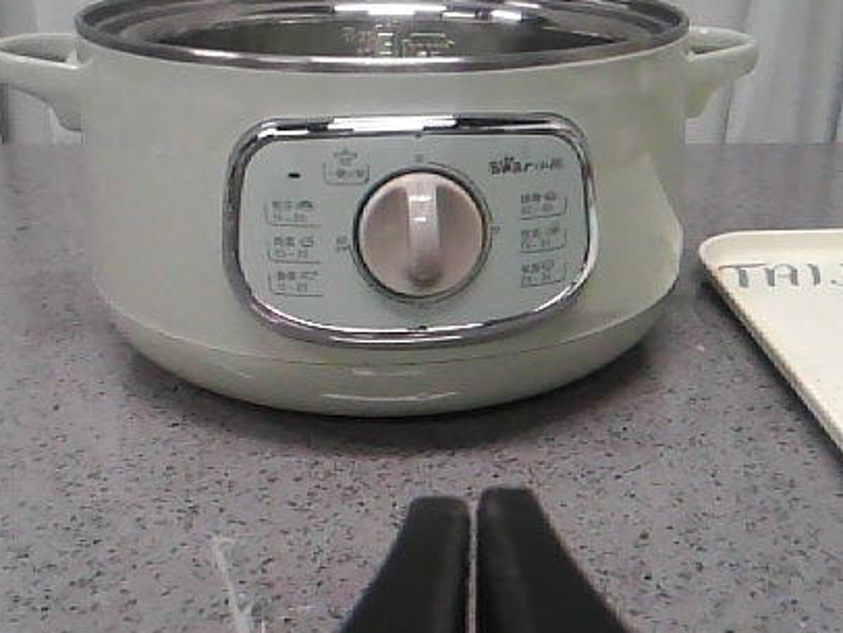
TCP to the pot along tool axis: 20 cm
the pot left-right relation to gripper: left
